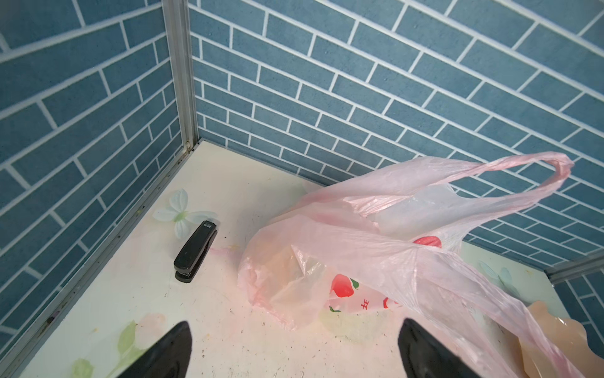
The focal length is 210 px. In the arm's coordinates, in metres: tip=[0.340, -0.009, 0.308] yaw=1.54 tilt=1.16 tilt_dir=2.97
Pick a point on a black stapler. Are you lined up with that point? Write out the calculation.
Black stapler: at (195, 252)
Going straight down, the gripper lands at: (230, 372)
Gap right in the picture ≈ -0.089 m
Gap up in the picture ≈ 0.152 m
Picture right, in the arm's axes = (cos(yaw), sin(yaw)) = (cos(1.54), sin(1.54)) = (0.031, 1.000)
Picture up, in the arm's axes = (-sin(yaw), cos(yaw)) = (-1.000, 0.031)
Move = gap right · picture right + gap up · picture up = -0.089 · (0.031, 1.000) + 0.152 · (-1.000, 0.031) = (-0.155, -0.084) m
New position = tip + move = (0.340, -0.009) + (-0.155, -0.084) = (0.185, -0.093) m
Length of the move = √((-0.155)² + (-0.084)²) = 0.176 m
Lined up (within 0.02 m)? 0.176 ≥ 0.02, so no
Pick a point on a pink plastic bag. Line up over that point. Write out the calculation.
Pink plastic bag: at (376, 261)
Going straight down, the gripper lands at: (230, 372)
Gap right in the picture ≈ 0.100 m
Gap up in the picture ≈ 0.067 m
Picture right, in the arm's axes = (cos(yaw), sin(yaw)) = (cos(1.54), sin(1.54)) = (0.031, 1.000)
Picture up, in the arm's axes = (-sin(yaw), cos(yaw)) = (-1.000, 0.031)
Move = gap right · picture right + gap up · picture up = 0.100 · (0.031, 1.000) + 0.067 · (-1.000, 0.031) = (-0.064, 0.102) m
New position = tip + move = (0.340, -0.009) + (-0.064, 0.102) = (0.276, 0.093) m
Length of the move = √((-0.064)² + 0.102²) = 0.120 m
Lined up to begin with (within 0.02 m)? 0.120 ≥ 0.02, so no
